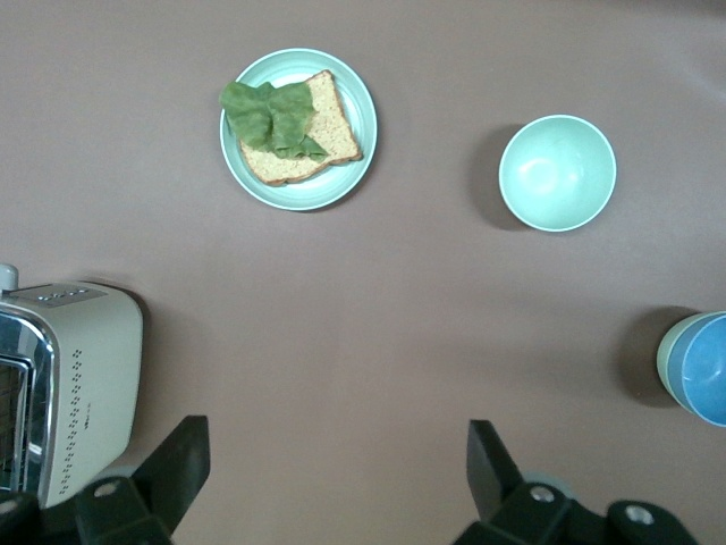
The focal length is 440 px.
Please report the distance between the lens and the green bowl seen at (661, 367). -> 540 millimeters
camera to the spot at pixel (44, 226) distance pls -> 607 millimeters
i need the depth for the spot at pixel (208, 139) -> 584 millimeters
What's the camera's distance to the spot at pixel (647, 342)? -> 577 millimeters
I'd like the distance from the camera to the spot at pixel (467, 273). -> 582 millimeters
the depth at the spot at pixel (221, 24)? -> 568 millimeters
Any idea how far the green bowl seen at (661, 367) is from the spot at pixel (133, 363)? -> 679 millimeters
